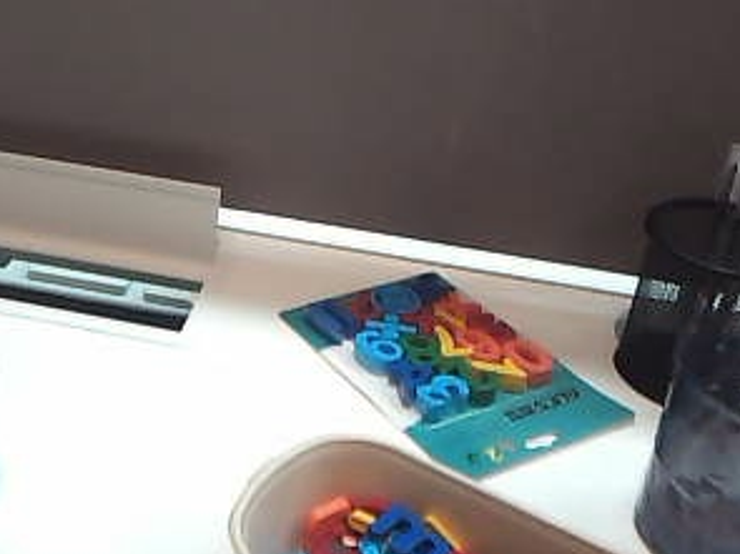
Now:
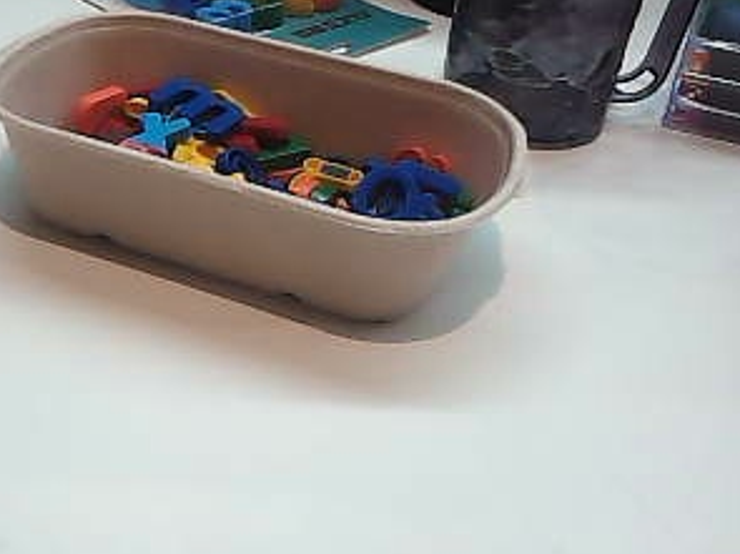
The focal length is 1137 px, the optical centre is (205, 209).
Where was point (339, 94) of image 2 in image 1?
[537, 548]
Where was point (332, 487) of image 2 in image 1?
out of view
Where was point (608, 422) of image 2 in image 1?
out of view
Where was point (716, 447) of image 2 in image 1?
out of view
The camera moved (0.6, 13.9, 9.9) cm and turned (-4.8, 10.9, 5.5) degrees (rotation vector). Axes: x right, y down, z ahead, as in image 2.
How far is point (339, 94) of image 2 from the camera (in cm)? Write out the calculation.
Same point in image 1: (537, 548)
Lens distortion: small
Without the rotation = (537, 548) rotated by (4.8, -10.9, -5.5) degrees = (332, 415)
Disparity in y = 415 - 94 = 321 px
Pixels from centre = 415 - 209 = 206 px
Depth = (focal length * move down - pixels from centre * move ahead) / disparity = (1137 * 13.9 - 206 * 9.9) / 321 = (15804.3 - 2039.4) / 321 = 13764.9 / 321 = 42.9 cm
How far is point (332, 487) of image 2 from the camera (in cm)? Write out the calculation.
Same point in image 1: out of view, so can't triangulate
Depth by eye ≈ 30.9 cm
